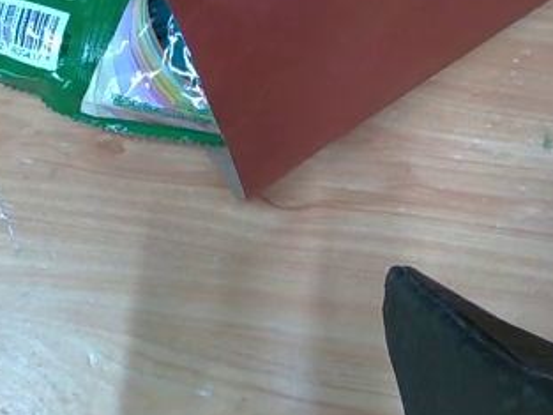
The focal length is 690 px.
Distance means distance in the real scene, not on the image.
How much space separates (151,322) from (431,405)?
0.113 metres

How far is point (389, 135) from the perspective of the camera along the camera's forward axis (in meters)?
0.229

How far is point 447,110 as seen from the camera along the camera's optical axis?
232 mm

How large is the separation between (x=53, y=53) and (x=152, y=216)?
60 millimetres

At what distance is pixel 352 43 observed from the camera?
0.588ft

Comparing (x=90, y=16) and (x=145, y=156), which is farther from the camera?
(x=145, y=156)

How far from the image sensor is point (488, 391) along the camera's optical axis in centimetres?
10.0

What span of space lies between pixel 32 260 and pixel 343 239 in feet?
0.329

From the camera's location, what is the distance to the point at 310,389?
0.693 feet

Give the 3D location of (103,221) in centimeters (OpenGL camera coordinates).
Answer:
(-5.7, -0.5, -22.0)

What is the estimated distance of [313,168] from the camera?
22.6 centimetres

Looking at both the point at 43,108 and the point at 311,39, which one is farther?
the point at 43,108

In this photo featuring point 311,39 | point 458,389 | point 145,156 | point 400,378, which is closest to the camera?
point 458,389

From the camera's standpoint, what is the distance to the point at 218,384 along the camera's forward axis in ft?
0.691

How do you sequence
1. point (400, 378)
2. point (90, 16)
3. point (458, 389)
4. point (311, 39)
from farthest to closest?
point (90, 16)
point (311, 39)
point (400, 378)
point (458, 389)

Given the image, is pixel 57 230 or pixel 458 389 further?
pixel 57 230

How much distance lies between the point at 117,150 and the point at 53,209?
1.12 inches

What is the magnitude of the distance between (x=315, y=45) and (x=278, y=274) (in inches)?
3.09

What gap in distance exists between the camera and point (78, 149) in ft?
0.738

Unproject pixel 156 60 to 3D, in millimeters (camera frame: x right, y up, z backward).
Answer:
(-36, 44, -202)

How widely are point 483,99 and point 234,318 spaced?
109 mm

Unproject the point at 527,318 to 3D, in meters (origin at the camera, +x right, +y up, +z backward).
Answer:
(0.076, -0.034, -0.218)

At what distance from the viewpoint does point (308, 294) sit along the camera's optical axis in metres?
0.217
